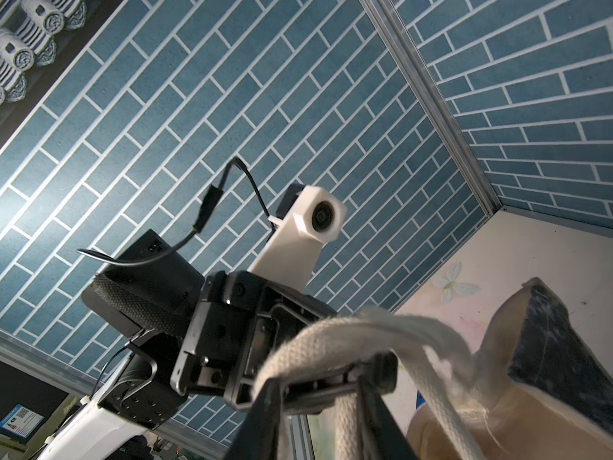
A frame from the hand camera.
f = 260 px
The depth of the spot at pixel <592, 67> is 0.33 metres.
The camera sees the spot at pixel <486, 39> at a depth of 0.42 metres.
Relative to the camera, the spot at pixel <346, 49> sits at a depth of 0.55 metres.
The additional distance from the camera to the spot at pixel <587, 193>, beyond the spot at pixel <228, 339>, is 0.32 metres.
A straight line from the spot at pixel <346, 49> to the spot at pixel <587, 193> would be 0.52 metres long.
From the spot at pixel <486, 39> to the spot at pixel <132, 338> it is 0.60 metres.
